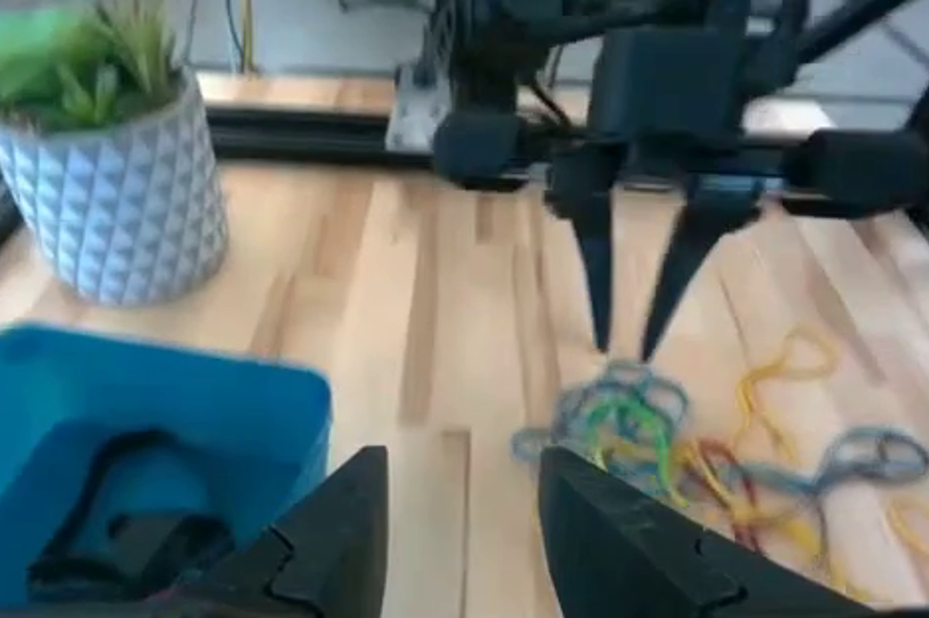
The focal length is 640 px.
Give me the depth of the white plant pot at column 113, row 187. [centimetres] A rough figure will do.
38 cm
To aim at the white plant pot, where should the TCP go, across and up or down in centimetres? A rough figure will do.
18 cm to the left, 2 cm up
